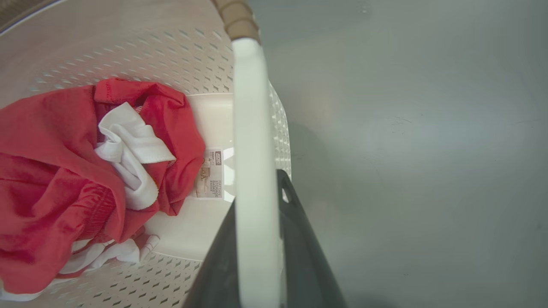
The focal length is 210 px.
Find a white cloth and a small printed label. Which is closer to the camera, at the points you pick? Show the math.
White cloth: pixel (132, 148), depth ≈ 17.3 cm
Small printed label: pixel (208, 188), depth ≈ 22.7 cm
Compare the depths: 17.3 < 22.7
Closer: white cloth
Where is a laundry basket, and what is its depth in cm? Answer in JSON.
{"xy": [77, 42], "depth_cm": 14.8}
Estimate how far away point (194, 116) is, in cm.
22.2
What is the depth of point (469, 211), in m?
0.206
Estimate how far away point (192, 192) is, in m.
0.229
